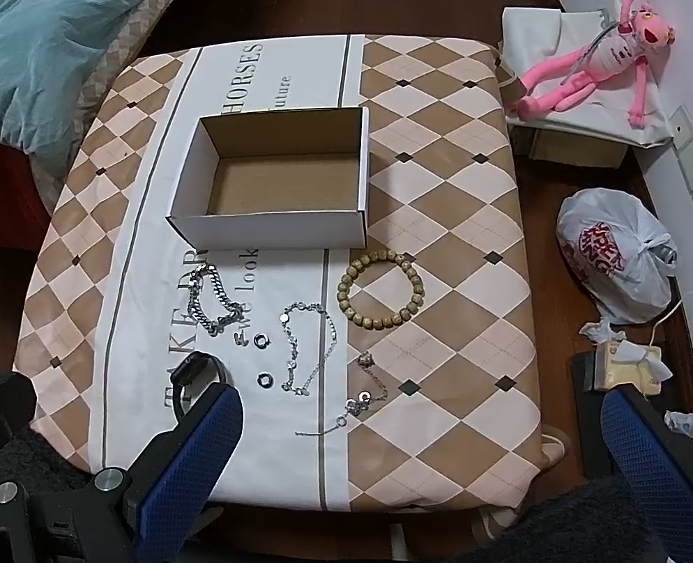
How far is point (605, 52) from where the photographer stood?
70.8 centimetres

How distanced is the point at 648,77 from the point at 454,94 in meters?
0.593

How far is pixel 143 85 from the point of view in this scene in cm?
54.2

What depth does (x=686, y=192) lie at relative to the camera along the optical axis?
65.2cm

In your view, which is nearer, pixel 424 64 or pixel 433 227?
pixel 433 227

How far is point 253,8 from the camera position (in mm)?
1297

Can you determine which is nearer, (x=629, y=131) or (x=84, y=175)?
(x=84, y=175)

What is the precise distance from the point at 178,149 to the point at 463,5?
1236 millimetres

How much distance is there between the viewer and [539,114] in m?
0.749

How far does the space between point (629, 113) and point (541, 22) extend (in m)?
0.352

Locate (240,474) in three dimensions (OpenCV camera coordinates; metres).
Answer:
(-0.099, 0.168, 0.345)

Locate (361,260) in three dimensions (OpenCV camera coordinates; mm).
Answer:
(14, -19, 400)

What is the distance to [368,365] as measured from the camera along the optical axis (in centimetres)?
36.9

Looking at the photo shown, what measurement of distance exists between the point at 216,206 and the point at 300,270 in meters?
0.124

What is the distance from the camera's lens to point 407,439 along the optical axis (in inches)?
13.51

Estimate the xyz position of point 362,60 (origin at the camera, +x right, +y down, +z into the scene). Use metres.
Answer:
(0.013, -0.288, 0.514)

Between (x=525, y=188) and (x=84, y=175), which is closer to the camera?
(x=84, y=175)

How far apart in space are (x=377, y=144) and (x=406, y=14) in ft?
3.493

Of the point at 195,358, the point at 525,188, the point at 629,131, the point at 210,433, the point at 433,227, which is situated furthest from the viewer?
the point at 525,188

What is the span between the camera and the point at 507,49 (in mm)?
879

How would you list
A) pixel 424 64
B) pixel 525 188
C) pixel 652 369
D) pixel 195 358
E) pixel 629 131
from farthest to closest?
pixel 525 188 → pixel 629 131 → pixel 652 369 → pixel 424 64 → pixel 195 358

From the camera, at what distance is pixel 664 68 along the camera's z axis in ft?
2.119

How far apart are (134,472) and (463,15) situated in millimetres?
1519
